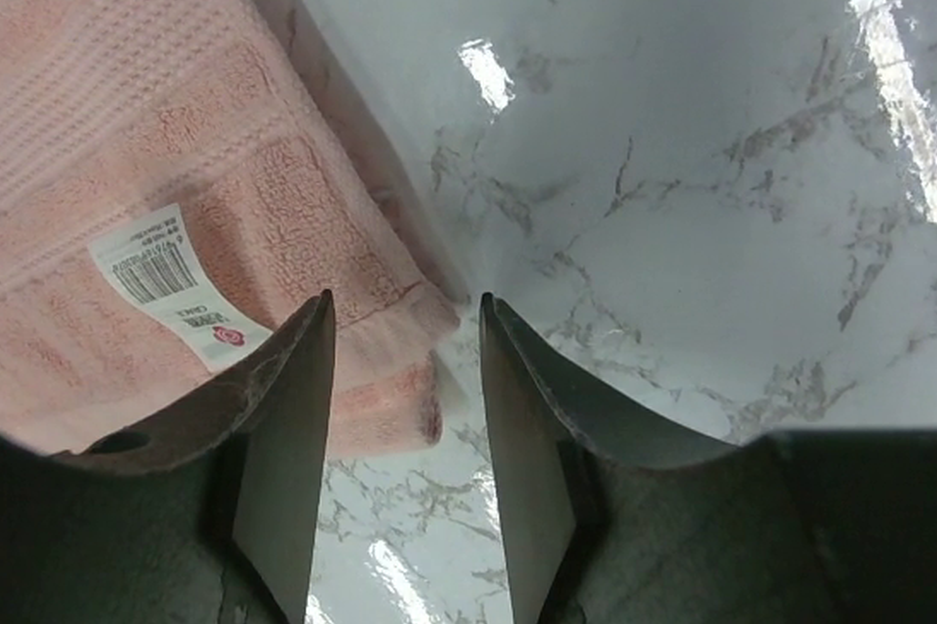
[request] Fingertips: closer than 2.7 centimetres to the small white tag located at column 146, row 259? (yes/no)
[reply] No.
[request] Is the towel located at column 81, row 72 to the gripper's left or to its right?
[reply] Left.
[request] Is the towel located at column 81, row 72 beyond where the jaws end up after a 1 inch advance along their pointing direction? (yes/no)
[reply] Yes.
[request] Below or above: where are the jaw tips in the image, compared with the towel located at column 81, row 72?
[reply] Below.
